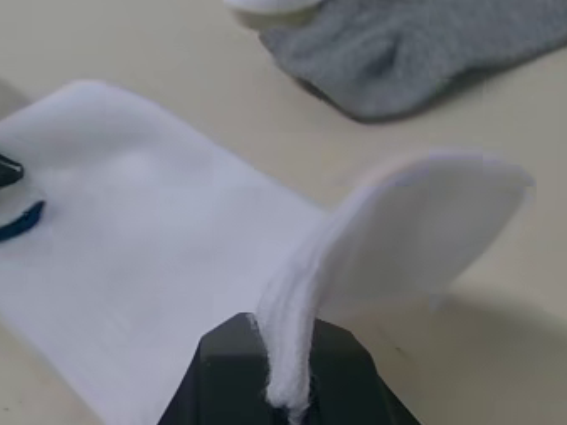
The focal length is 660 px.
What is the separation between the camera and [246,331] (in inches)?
3.19

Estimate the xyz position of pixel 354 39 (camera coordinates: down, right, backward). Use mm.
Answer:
(-61, 24, -243)

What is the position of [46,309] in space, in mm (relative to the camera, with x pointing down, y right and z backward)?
(29, -71, -191)

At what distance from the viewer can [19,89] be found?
0.303 meters

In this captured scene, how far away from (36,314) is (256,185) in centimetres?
7.8

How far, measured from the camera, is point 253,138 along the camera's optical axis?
23.1 centimetres

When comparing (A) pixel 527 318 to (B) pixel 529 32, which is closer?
(A) pixel 527 318

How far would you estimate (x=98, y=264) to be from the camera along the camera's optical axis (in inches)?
7.71

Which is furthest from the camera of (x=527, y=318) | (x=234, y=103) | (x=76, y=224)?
(x=234, y=103)

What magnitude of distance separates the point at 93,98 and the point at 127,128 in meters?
0.018

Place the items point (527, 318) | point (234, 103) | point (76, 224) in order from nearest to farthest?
point (527, 318) → point (76, 224) → point (234, 103)

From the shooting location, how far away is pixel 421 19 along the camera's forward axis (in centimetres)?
24.1

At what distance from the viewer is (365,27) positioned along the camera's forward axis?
0.248 m

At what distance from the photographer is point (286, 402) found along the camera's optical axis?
0.069 m

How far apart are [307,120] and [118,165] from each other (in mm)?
66

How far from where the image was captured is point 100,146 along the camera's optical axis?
0.744 feet

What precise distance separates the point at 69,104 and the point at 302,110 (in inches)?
3.23

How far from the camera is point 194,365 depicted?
0.075 metres

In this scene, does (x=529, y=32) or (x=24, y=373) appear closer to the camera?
(x=24, y=373)

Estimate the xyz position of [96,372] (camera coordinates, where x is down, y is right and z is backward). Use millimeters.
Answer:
(43, -50, -171)

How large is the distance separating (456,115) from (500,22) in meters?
0.042

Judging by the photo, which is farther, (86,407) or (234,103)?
(234,103)

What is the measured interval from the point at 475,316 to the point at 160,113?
5.15 inches
